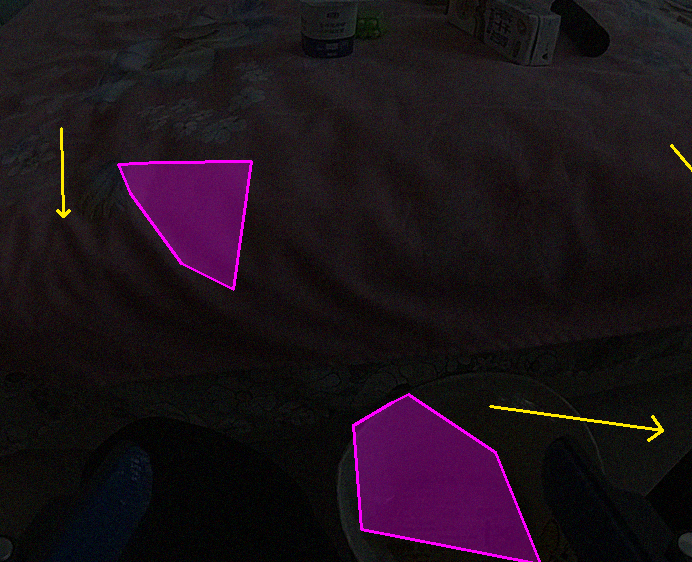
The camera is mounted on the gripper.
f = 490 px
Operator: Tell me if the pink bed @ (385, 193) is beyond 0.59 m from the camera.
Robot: No.
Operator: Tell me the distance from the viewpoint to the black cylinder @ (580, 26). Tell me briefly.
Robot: Its depth is about 0.361 m.
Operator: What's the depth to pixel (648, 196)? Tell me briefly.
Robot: Around 0.294 m.
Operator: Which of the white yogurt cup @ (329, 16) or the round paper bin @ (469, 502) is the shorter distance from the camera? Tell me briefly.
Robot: Should be the white yogurt cup.
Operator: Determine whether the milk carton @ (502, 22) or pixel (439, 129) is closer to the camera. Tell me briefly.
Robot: It looks like pixel (439, 129) is nearer.
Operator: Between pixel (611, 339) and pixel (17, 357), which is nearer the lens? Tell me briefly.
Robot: Pixel (17, 357).
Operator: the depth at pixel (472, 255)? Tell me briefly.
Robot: It's roughly 0.310 m from the lens.
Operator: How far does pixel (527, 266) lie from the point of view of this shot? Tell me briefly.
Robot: It's 0.318 m away.
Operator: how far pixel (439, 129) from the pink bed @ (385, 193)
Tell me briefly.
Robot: Somewhere around 0.057 m.
